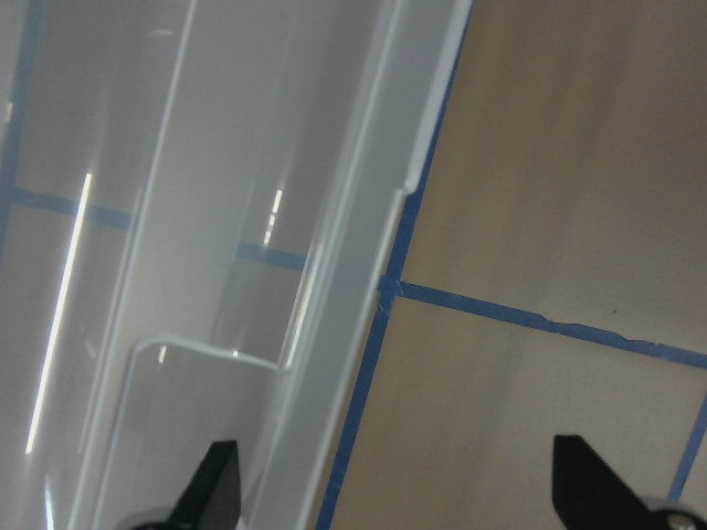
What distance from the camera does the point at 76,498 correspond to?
13.21 inches

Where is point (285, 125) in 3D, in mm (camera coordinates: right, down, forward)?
(-45, -82, 307)

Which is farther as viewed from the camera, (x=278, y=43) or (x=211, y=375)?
(x=211, y=375)

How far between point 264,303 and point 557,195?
19.7 cm

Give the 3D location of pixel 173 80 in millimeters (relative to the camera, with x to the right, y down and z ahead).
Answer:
(-109, -107, 299)

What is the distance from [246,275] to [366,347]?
0.089 m

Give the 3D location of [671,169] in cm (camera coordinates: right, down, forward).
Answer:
(19.9, -5.9, 32.5)

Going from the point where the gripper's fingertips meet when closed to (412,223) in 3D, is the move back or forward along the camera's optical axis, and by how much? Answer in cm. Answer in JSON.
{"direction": "forward", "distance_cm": 16.1}

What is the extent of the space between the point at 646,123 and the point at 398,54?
16.2 centimetres

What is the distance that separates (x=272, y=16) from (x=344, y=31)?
4.2cm

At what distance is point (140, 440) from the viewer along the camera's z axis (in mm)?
332

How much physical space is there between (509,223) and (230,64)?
0.196m

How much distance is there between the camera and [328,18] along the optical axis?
29.9cm

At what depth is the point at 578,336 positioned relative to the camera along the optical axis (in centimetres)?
33.9

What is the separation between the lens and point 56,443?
329mm

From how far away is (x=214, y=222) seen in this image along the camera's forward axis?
0.314 metres

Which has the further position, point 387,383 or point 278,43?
point 387,383

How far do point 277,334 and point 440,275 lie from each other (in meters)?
0.110

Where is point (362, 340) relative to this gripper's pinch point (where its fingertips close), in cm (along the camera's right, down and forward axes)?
(-0.9, -0.9, 17.1)

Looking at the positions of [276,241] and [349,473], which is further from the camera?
[349,473]

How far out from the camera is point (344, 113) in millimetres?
308

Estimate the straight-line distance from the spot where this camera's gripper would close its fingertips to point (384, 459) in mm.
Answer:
199

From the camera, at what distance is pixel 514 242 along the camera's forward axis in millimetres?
327

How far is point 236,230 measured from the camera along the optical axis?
1.034 feet

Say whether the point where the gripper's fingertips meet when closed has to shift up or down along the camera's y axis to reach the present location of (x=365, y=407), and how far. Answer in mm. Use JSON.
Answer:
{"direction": "down", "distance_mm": 37}
